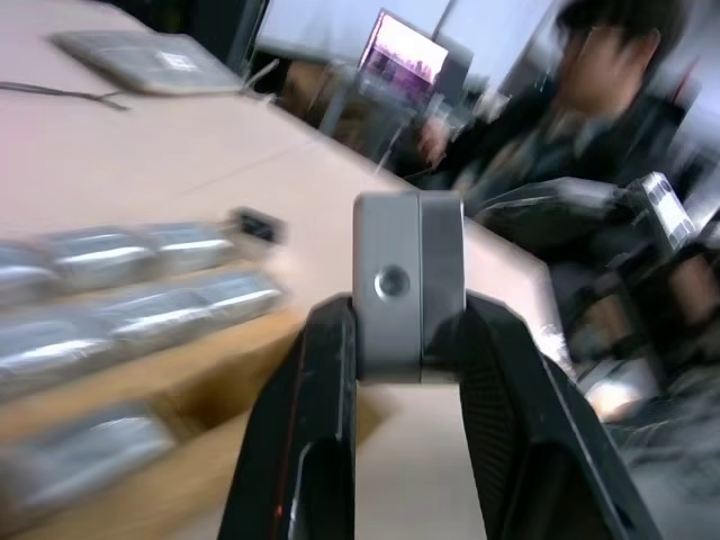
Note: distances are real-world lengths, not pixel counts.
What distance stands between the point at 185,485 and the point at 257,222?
0.234m

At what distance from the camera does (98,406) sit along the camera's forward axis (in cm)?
15.6

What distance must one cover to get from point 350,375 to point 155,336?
15.3 cm

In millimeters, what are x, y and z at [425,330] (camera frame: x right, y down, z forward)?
(13, 11, 89)

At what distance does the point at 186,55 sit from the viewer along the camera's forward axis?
576mm

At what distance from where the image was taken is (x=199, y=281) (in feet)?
0.748

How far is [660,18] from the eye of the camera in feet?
2.777

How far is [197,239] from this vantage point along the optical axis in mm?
261

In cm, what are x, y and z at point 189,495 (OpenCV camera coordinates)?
(-6.1, 8.0, 15.9)

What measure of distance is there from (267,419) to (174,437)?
0.409ft

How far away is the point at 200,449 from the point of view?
0.169m

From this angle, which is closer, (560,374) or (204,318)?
(560,374)

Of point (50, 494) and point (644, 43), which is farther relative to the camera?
point (644, 43)

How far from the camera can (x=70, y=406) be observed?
15.3 centimetres

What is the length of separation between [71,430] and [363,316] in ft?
0.384

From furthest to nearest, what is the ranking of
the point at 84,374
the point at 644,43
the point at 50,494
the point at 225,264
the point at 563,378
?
the point at 644,43 → the point at 225,264 → the point at 84,374 → the point at 50,494 → the point at 563,378

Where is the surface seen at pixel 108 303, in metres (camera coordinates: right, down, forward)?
(-0.107, 0.013, 0.188)

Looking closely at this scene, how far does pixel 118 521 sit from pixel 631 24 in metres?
1.099

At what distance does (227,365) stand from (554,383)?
172 mm

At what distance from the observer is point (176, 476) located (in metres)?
0.158

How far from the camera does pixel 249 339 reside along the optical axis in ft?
0.744

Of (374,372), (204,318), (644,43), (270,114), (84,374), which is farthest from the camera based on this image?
(644,43)

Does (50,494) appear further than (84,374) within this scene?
No
